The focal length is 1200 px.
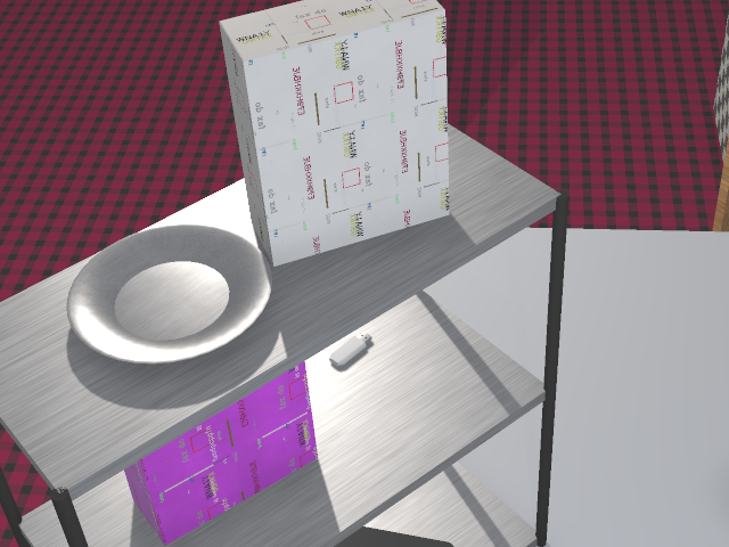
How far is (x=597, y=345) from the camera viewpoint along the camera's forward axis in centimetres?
158.9

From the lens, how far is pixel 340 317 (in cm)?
93.3

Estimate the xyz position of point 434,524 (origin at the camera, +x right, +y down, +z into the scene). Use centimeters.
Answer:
(8.0, 28.8, 137.4)

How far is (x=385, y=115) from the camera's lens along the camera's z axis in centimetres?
92.7

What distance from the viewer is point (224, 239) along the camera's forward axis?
0.991 meters

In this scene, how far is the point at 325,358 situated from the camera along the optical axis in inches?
48.88

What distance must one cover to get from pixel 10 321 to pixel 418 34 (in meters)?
0.394

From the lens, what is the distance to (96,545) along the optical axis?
3.552 ft

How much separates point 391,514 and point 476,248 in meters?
0.502

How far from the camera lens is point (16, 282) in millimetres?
2871

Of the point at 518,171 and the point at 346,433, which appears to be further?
the point at 346,433

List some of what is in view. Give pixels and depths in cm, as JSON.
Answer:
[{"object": "plate", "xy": [169, 293], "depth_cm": 96.0}, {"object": "plug", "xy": [350, 349], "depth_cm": 123.8}, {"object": "box", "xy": [340, 120], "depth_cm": 91.4}]

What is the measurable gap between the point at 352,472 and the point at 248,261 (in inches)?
10.46

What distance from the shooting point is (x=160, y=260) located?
0.989m

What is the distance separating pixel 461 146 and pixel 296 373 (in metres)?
0.255

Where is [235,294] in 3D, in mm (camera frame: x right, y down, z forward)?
(-103, 17, 950)

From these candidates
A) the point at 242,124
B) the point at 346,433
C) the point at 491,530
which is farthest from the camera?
the point at 491,530

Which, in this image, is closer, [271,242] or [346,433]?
[271,242]
